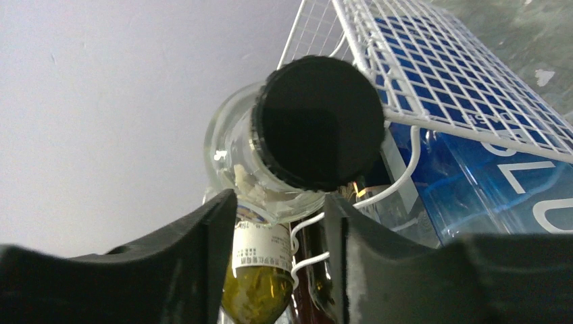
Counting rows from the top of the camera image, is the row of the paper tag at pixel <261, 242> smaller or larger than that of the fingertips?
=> Larger
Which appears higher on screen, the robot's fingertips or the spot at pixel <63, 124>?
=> The spot at pixel <63, 124>
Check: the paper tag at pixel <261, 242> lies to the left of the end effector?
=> Yes
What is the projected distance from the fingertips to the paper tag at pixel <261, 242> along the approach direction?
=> 1.4 inches
